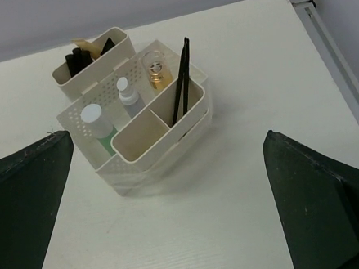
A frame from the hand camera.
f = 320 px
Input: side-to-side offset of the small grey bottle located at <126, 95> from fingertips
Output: That's 5.9 centimetres left.
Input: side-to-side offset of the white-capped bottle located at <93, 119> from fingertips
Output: That's 9.6 centimetres left.
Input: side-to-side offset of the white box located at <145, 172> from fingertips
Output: That's 2.6 centimetres left.
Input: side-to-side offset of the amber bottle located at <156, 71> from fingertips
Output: That's 1.5 centimetres left.
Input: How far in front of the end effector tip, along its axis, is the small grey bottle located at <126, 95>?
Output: Something like 22.2 centimetres.
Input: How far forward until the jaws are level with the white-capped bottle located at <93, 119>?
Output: Something like 16.9 centimetres.
